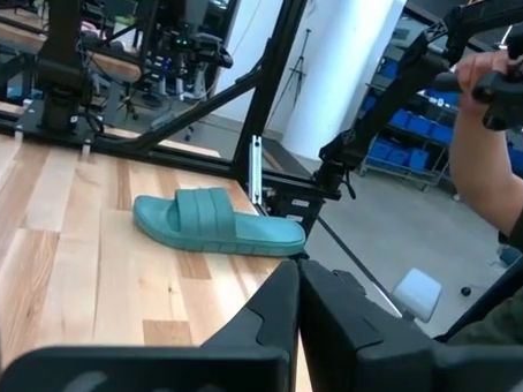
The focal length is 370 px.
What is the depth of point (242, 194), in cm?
78.9
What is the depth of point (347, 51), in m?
4.498
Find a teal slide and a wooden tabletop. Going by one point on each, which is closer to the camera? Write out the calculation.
Teal slide: at (220, 223), depth ≈ 51.6 cm
Wooden tabletop: at (32, 254), depth ≈ 40.4 cm
Compare the depths: 40.4 < 51.6
Closer: wooden tabletop
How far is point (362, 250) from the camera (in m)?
3.035
